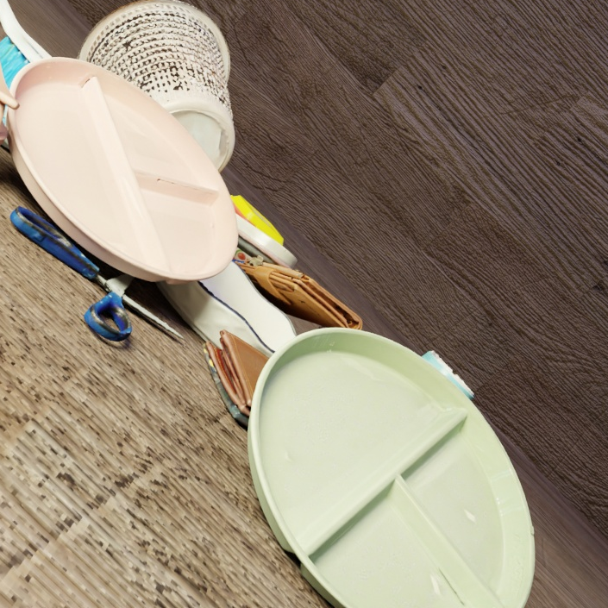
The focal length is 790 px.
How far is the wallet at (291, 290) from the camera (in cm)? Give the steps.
Edges: (235, 261), (362, 325)
Physical span across the view ≈ 15.8 cm
Span in pixels = √((362 - 235)² + (325 - 261)²) = 142 px
Depth = focal length · physical span / span in pixels = 790 · 15.8 / 142 = 87.9 cm
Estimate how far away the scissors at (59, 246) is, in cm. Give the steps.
Edges: (11, 212), (183, 339)
Physical span across the view ≈ 15.6 cm
Span in pixels = √((183 - 11)² + (339 - 212)²) = 214 px
Depth = focal length · physical span / span in pixels = 790 · 15.6 / 214 = 57.6 cm
